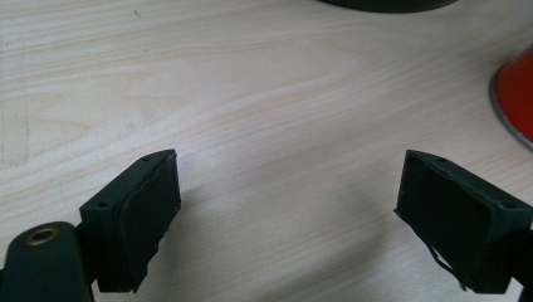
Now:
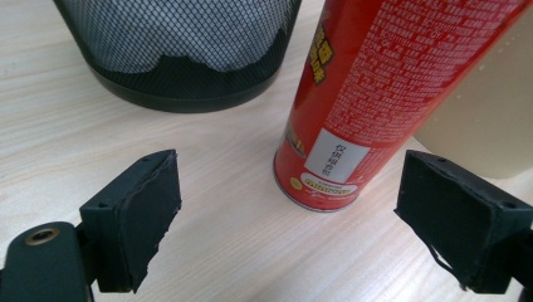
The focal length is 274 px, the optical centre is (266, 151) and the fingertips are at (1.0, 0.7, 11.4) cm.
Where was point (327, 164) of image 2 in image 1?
out of view
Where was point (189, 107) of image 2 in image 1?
[362, 3]
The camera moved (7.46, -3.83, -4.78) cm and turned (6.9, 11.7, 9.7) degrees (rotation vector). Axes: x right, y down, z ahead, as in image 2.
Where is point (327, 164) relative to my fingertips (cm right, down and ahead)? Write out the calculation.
Same point in image 1: out of view, so can't triangulate
Estimated depth ≈ 15.0 cm
Right of the camera = (x - centre x) × depth / focal length = (327 - 266) × 15.0 / 274 = 3.3 cm
Down from the camera = (y - centre y) × depth / focal length = (164 - 151) × 15.0 / 274 = 0.7 cm
Offset = (right, down, depth) - fingertips = (3.3, 0.7, 15.0) - (1.0, 0.7, 11.4) = (2.3, 0.0, 3.6) cm
Between the fingers? no
